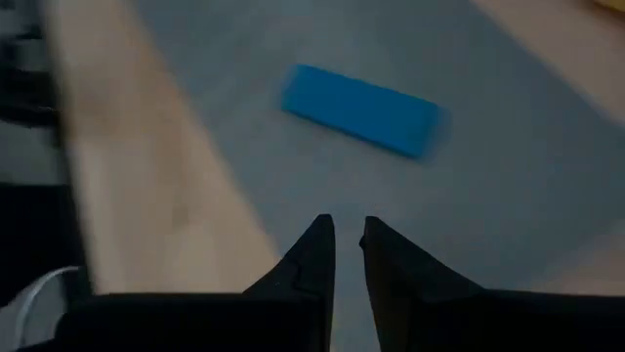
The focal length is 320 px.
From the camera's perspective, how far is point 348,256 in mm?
176

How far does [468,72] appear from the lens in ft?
0.554

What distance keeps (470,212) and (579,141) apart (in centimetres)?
5.9

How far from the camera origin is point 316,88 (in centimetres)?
19.8

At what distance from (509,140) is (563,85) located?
1.40 inches

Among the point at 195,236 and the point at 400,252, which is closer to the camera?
the point at 400,252

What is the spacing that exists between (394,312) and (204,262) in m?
0.166

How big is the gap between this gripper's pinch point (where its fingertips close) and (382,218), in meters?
0.069

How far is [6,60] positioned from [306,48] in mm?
276

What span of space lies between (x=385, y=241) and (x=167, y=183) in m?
0.197

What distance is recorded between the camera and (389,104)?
7.09 inches

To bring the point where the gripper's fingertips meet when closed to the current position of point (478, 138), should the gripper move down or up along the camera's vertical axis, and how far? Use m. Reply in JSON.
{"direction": "up", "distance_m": 0.039}

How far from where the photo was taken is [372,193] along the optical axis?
0.177 m

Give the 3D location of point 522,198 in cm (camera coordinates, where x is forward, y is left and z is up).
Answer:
(15.0, -10.0, -1.0)

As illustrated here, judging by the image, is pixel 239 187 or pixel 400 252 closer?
pixel 400 252

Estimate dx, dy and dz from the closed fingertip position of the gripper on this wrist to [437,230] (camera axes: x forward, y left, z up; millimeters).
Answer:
(52, -52, -8)

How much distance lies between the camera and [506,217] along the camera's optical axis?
15.2 cm

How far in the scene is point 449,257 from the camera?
15.8 centimetres

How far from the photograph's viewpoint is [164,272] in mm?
221

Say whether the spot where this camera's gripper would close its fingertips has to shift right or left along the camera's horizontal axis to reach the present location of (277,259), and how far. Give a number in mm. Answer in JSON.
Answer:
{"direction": "left", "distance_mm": 33}

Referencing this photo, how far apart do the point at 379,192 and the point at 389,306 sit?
0.103 meters

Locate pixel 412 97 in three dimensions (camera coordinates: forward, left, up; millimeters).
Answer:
(176, -54, 45)

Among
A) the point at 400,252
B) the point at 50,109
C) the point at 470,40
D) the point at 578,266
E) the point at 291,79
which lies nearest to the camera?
the point at 400,252

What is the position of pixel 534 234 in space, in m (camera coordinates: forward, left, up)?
(0.147, -0.103, -0.026)

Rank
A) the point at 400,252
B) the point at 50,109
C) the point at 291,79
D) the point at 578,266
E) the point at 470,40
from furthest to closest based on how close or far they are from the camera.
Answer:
the point at 50,109 → the point at 291,79 → the point at 470,40 → the point at 578,266 → the point at 400,252

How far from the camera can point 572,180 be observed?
0.474 ft
